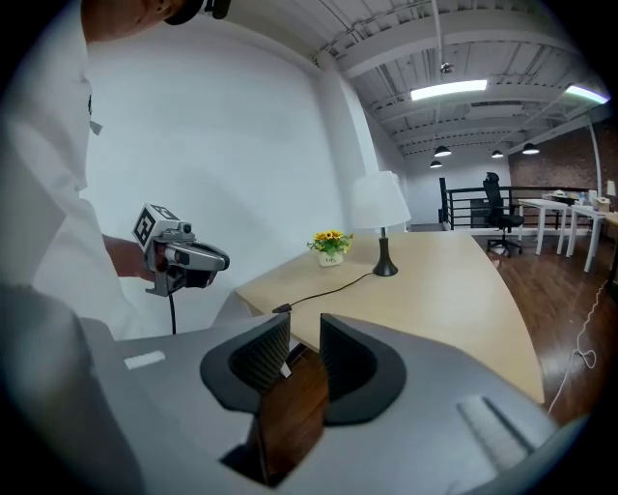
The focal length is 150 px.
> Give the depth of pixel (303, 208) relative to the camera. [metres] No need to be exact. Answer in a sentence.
The estimated depth of pixel (303, 208) from the camera is 1.04 meters.
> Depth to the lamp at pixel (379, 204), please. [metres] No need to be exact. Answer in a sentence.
In this image, the depth of the lamp at pixel (379, 204) is roughly 0.42 meters.
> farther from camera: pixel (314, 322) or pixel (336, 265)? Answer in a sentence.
Given pixel (314, 322) and pixel (336, 265), the farther one from the lens is pixel (336, 265).
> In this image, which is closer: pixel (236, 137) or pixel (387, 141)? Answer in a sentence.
In this photo, of pixel (236, 137) and pixel (387, 141), the one closer to the camera is pixel (236, 137).
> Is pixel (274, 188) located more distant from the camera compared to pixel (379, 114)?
no
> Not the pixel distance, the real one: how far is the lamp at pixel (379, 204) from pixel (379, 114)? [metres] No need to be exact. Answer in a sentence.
The distance from the lamp at pixel (379, 204) to pixel (379, 114) is 3.88 meters.
